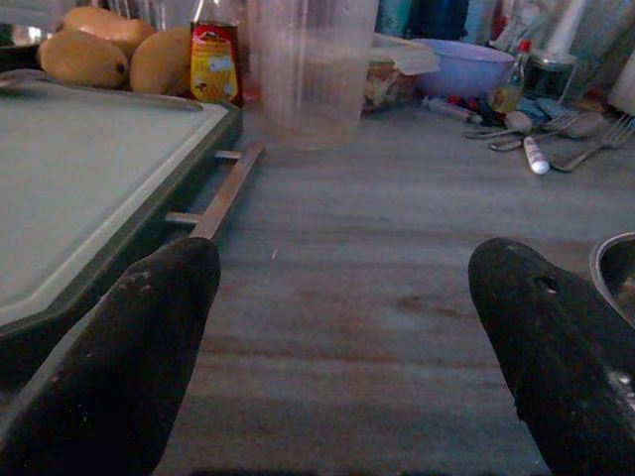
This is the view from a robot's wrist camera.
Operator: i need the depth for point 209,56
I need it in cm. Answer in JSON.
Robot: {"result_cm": 36.5}
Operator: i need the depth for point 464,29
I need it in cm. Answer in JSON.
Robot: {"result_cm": 60.8}
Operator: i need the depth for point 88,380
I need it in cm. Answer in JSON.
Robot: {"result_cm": 5.6}
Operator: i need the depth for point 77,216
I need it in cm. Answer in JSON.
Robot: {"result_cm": 19.2}
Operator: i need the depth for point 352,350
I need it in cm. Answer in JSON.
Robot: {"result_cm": 16.8}
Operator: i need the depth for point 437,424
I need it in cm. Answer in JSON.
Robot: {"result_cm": 14.5}
